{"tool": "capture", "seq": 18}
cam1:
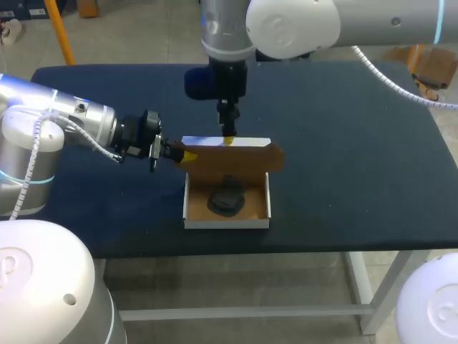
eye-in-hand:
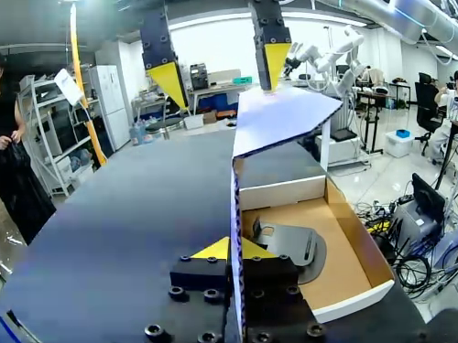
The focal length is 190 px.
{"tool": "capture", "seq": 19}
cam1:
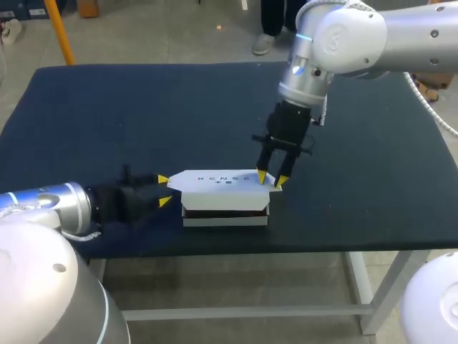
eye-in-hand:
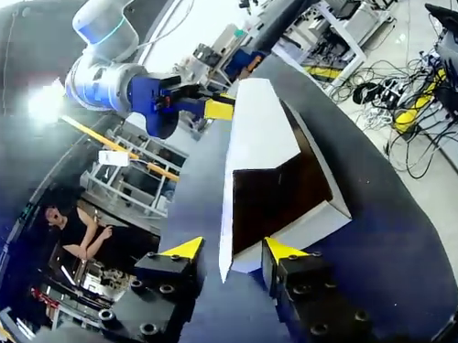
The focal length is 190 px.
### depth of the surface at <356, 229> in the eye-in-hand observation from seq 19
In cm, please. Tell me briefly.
Roughly 12.3 cm from the viewpoint.

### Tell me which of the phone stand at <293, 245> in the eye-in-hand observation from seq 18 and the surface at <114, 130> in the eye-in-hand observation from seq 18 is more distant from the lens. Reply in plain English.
Looks like the surface at <114, 130> in the eye-in-hand observation from seq 18.

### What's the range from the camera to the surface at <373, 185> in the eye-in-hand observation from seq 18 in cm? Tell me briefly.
About 140.8 cm.

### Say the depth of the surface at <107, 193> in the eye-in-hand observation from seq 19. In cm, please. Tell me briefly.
It's about 305.9 cm away.

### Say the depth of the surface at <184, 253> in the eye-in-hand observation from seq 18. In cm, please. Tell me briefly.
Somewhere near 23.4 cm.

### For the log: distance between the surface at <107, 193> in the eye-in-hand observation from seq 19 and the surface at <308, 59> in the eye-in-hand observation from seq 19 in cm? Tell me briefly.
Just about 377.9 cm.

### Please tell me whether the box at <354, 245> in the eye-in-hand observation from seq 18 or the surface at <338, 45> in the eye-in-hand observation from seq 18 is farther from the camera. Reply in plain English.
Farther: the surface at <338, 45> in the eye-in-hand observation from seq 18

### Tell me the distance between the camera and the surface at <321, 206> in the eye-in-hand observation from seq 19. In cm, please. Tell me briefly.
12.3 cm or so.

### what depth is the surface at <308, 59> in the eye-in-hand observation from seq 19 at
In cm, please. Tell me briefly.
I'd say 180.4 cm.

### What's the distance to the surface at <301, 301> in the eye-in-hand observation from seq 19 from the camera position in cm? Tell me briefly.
6.0 cm or so.

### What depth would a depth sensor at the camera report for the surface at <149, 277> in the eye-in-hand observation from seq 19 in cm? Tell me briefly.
Estimated at 7.0 cm.

